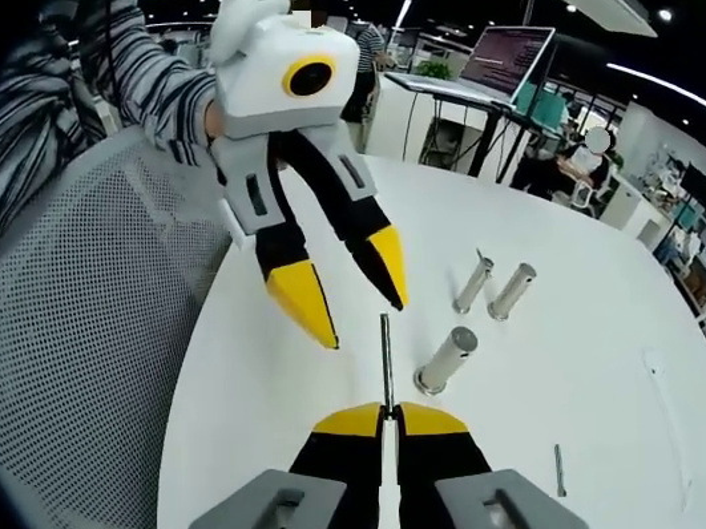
Query: what depth is the point at x=286, y=174 at
(A) 1.986 m (B) 0.424 m (C) 0.917 m
Result: (B) 0.424 m
Query: what depth is the point at x=233, y=451 at
(A) 0.143 m (B) 0.235 m
Result: (A) 0.143 m
Query: what depth is the point at x=549, y=368 at
(A) 0.465 m (B) 0.217 m (C) 0.102 m
Result: (B) 0.217 m
Query: what depth is the point at x=543, y=219 at
(A) 0.471 m (B) 1.061 m (C) 0.707 m
Result: (A) 0.471 m
Query: what depth is the point at x=181, y=444 at
(A) 0.136 m (B) 0.265 m
Result: (A) 0.136 m
Query: what depth is the point at x=588, y=358 at
(A) 0.229 m (B) 0.405 m (C) 0.130 m
Result: (A) 0.229 m
Query: What's the depth to the point at x=553, y=295?
(A) 0.582 m (B) 0.156 m (C) 0.302 m (D) 1.124 m
Result: (C) 0.302 m
